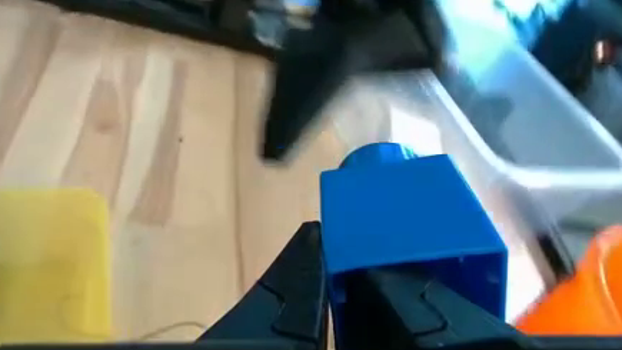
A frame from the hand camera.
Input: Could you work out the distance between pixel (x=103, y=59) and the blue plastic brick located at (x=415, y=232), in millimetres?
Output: 470
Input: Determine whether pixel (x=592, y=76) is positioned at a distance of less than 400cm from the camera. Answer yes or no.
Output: Yes.
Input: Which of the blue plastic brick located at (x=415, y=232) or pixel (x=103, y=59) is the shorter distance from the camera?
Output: blue plastic brick located at (x=415, y=232)
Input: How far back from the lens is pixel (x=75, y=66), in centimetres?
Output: 45
